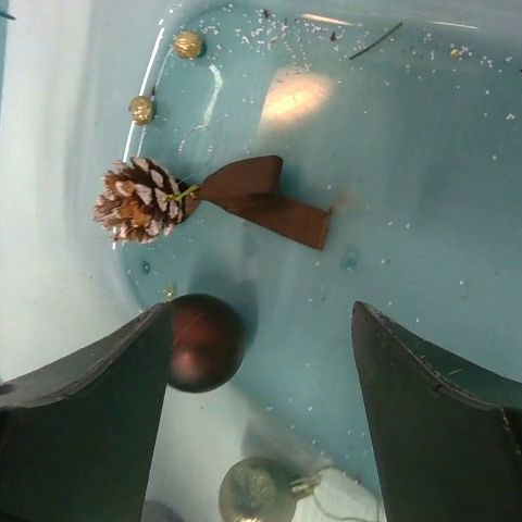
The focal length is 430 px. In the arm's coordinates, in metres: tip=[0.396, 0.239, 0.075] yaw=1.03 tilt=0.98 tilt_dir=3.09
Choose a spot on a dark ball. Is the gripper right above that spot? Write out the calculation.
Dark ball: at (200, 343)
Going straight down, the gripper lands at: (330, 294)
Gap right in the image ≈ -0.045 m
Gap up in the image ≈ -0.021 m
Image right, in the arm's axes = (cos(yaw), sin(yaw)) = (cos(1.03), sin(1.03)) = (0.515, 0.857)
Image up, in the arm's axes = (-sin(yaw), cos(yaw)) = (-0.857, 0.515)
Move = gap right × image right + gap up × image up = -0.045 × (0.515, 0.857) + (-0.021) × (-0.857, 0.515) = (-0.005, -0.049) m
Goal = tip + move = (0.396, 0.239) + (-0.005, -0.049) = (0.391, 0.190) m
Distance to move = √((-0.005)² + (-0.049)²) = 0.049 m
Lined up (within 0.02 m)? 0.049 ≥ 0.02, so no
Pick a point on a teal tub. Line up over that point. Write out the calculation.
Teal tub: at (456, 163)
Going straight down, the gripper lands at: (330, 294)
Gap right in the image ≈ 0.053 m
Gap up in the image ≈ 0.053 m
Image right, in the arm's axes = (cos(yaw), sin(yaw)) = (cos(1.03), sin(1.03)) = (0.515, 0.857)
Image up, in the arm's axes = (-sin(yaw), cos(yaw)) = (-0.857, 0.515)
Move = gap right × image right + gap up × image up = 0.053 × (0.515, 0.857) + 0.053 × (-0.857, 0.515) = (-0.018, 0.073) m
Goal = tip + move = (0.396, 0.239) + (-0.018, 0.073) = (0.378, 0.312) m
Distance to move = √((-0.018)² + 0.073²) = 0.075 m
Lined up before the move (within 0.02 m)? 0.075 ≥ 0.02, so no
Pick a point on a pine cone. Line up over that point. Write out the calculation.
Pine cone: at (140, 201)
Going straight down, the gripper lands at: (330, 294)
Gap right in the image ≈ -0.083 m
Gap up in the image ≈ 0.043 m
Image right, in the arm's axes = (cos(yaw), sin(yaw)) = (cos(1.03), sin(1.03)) = (0.515, 0.857)
Image up, in the arm's axes = (-sin(yaw), cos(yaw)) = (-0.857, 0.515)
Move = gap right × image right + gap up × image up = -0.083 × (0.515, 0.857) + 0.043 × (-0.857, 0.515) = (-0.080, -0.049) m
Goal = tip + move = (0.396, 0.239) + (-0.080, -0.049) = (0.316, 0.190) m
Distance to move = √((-0.080)² + (-0.049)²) = 0.094 m
Lined up before the move (within 0.02 m)? 0.094 ≥ 0.02, so no
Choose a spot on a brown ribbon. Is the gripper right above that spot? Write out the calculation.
Brown ribbon: at (265, 196)
Going straight down, the gripper lands at: (330, 294)
Gap right in the image ≈ -0.023 m
Gap up in the image ≈ 0.044 m
Image right, in the arm's axes = (cos(yaw), sin(yaw)) = (cos(1.03), sin(1.03)) = (0.515, 0.857)
Image up, in the arm's axes = (-sin(yaw), cos(yaw)) = (-0.857, 0.515)
Move = gap right × image right + gap up × image up = -0.023 × (0.515, 0.857) + 0.044 × (-0.857, 0.515) = (-0.050, 0.003) m
Goal = tip + move = (0.396, 0.239) + (-0.050, 0.003) = (0.346, 0.242) m
Distance to move = √((-0.050)² + 0.003²) = 0.050 m
Lined up (within 0.02 m)? 0.050 ≥ 0.02, so no
